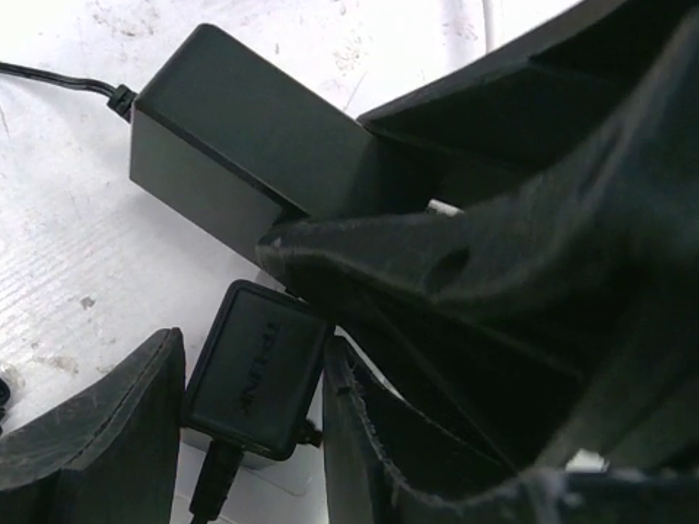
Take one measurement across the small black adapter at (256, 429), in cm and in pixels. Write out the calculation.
Physical size ≈ 2.5 cm
Edges: (184, 402), (296, 444)
Apparent size = √((296 - 184)² + (444 - 402)²) = 120 px
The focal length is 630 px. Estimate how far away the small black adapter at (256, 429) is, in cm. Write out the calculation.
Distance from the camera = focal length · physical size / apparent size = 630 · 2.5 / 120 = 13.1 cm
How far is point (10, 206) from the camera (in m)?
0.200
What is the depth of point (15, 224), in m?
0.199
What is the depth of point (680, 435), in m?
0.062
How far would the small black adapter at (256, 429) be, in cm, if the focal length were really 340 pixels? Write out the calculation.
Distance from the camera = focal length · physical size / apparent size = 340 · 2.5 / 120 = 7.1 cm
